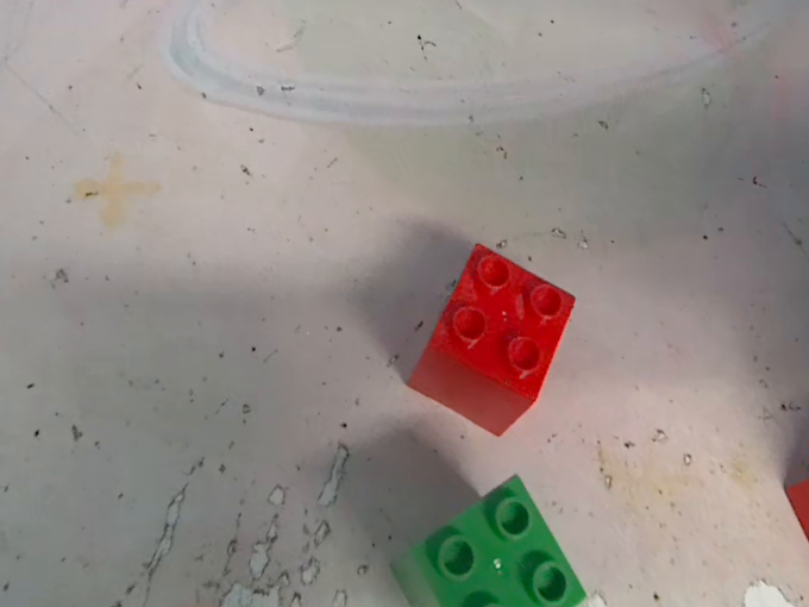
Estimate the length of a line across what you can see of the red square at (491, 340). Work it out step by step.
Real size ≈ 3.1 cm
Endpoints: (441, 315), (548, 370)
Apparent size = √((548 - 441)² + (370 - 315)²) = 120 px
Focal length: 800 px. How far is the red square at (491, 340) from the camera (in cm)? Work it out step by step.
Distance = focal length · real size / apparent size = 800 · 3.1 / 120 = 20.7 cm
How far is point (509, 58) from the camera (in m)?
0.303
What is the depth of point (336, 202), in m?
0.264
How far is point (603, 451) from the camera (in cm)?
24.9
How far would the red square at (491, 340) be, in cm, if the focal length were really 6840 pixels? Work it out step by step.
Distance = focal length · real size / apparent size = 6840 · 3.1 / 120 = 176.7 cm
